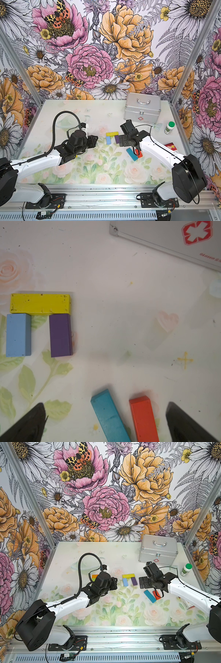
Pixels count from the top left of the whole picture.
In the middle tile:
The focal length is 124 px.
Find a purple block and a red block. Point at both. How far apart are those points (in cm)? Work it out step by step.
Purple block: pixel (60, 335), depth ≈ 18.5 cm
Red block: pixel (142, 417), depth ≈ 17.9 cm
Difference across the image ≈ 16.3 cm
Depth difference = 18.5 - 17.9 = 0.6 cm
Straight-line distance = √(difference across the image² + depth difference²) = √(16.3² + 0.6²) = 16.3 cm
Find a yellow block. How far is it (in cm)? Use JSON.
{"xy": [40, 303], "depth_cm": 18.8}
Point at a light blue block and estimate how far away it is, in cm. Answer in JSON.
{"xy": [18, 335], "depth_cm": 18.3}
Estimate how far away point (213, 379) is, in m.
0.20
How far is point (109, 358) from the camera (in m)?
0.20
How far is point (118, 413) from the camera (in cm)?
19.2
